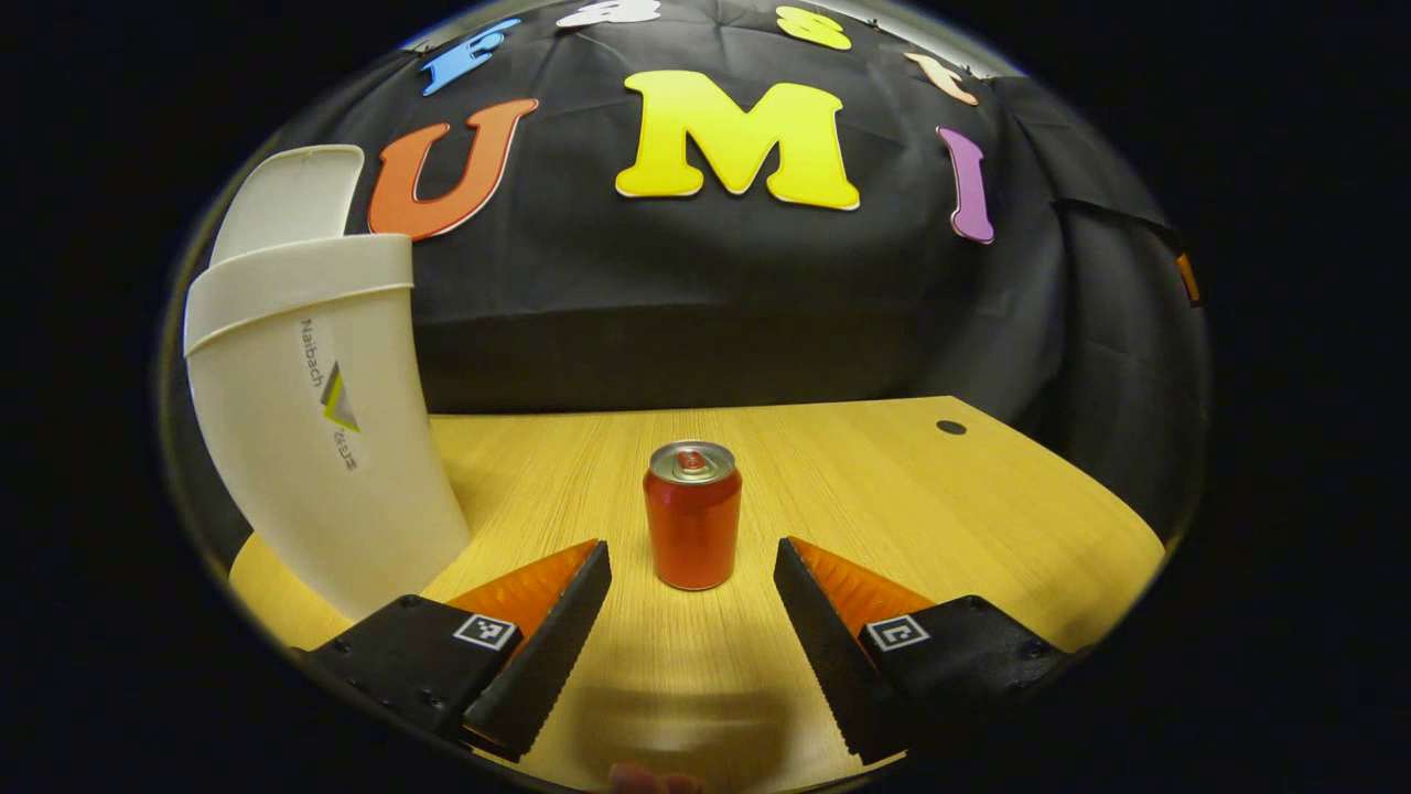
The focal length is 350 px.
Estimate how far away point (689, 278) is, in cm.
43.7
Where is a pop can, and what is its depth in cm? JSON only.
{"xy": [691, 515], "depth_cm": 19.3}
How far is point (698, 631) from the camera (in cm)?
18.7
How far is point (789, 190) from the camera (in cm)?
38.7
